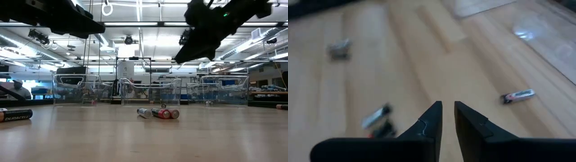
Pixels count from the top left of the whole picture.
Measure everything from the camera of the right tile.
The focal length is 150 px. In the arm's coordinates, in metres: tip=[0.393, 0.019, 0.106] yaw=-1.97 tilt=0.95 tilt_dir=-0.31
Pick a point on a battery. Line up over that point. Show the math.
Battery: pixel (517, 95)
Where the gripper would land: (451, 141)
Error right in the picture ≈ 0.106 m
Error up in the picture ≈ 0.062 m
Picture right, in the arm's axes = (cos(yaw), sin(yaw)) = (cos(-1.97), sin(-1.97)) = (-0.389, -0.921)
Picture up, in the arm's axes = (-sin(yaw), cos(yaw)) = (0.921, -0.389)
Move = error right × picture right + error up × picture up = 0.106 × (-0.389, -0.921) + 0.062 × (0.921, -0.389) = (0.016, -0.122) m
Target = tip + move = (0.393, 0.019) + (0.016, -0.122) = (0.409, -0.103) m
Length of the move = √(0.016² + (-0.122)²) = 0.123 m
Lined up before the move (within 0.02 m)? 0.123 ≥ 0.02, so no
